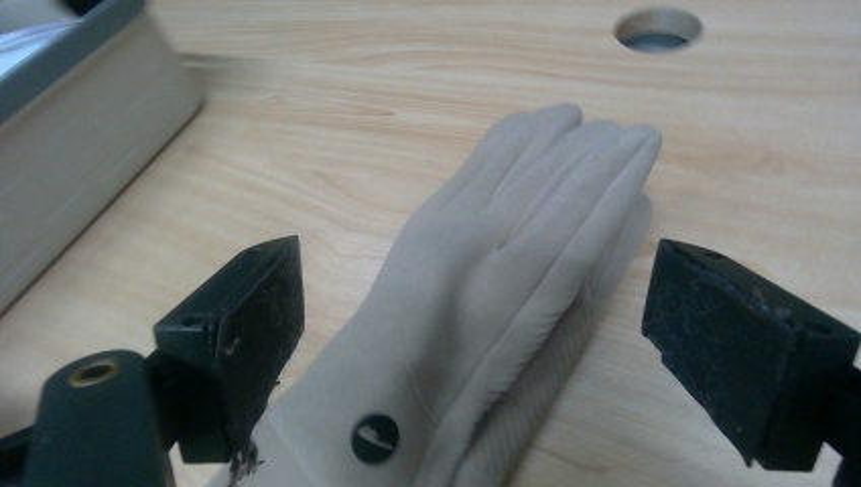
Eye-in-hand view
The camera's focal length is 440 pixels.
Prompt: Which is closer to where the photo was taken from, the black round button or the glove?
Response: The black round button.

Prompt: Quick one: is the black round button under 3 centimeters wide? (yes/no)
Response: Yes.

